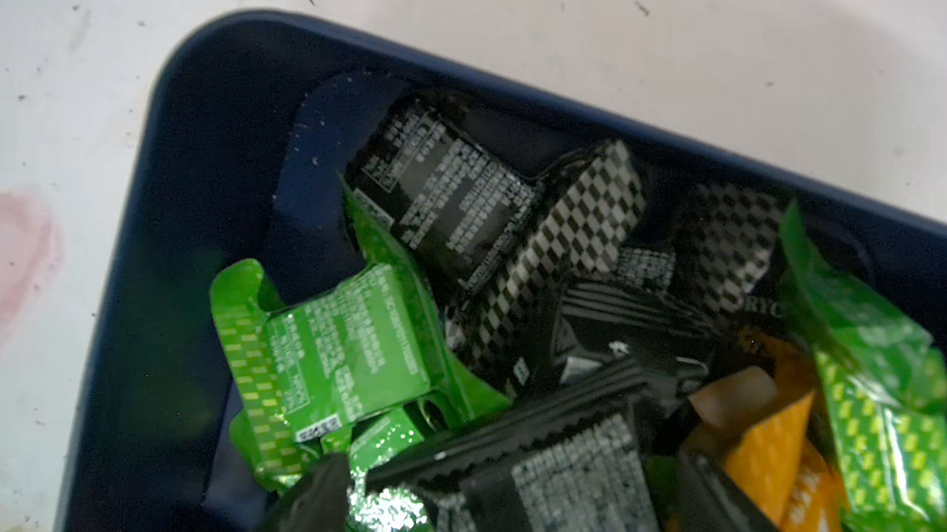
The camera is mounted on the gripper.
Q1. Which way, up or down in its own camera frame, should the end effector shift to point directly at the cookies at pixel x=497, y=251?
A1. up

Q2. Distance the end effector must still advance to draw even with the cookies at pixel x=497, y=251?
A2. 3.6 cm

Q3. Current distance from fingertips to the black packet at pixel x=547, y=522?
A3. 1.1 cm

Q4. Which direction and how far sideways to align the fingertips with the cookies at pixel x=497, y=251?
A4. 0.4 cm left

